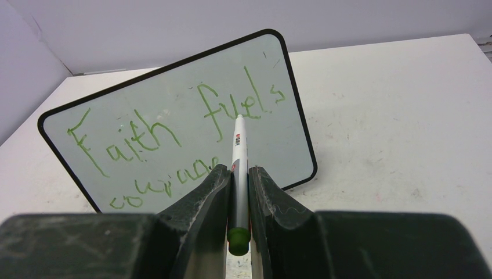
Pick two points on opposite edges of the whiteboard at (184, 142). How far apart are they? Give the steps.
True span ≈ 29.9 cm
Opposite edges: (76, 183), (299, 100)
Span in the image = sqrt((299 - 76)^2 + (183 - 100)^2) = 238 px
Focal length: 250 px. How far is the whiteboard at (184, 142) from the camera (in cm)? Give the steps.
Depth = focal length * true span / span in the image = 250 * 29.9 / 238 = 31.4 cm
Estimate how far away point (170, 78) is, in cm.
28.7
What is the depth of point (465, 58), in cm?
47.4
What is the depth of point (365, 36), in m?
0.57
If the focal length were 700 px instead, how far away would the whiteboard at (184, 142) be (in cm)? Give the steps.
Depth = focal length * true span / span in the image = 700 * 29.9 / 238 = 87.9 cm
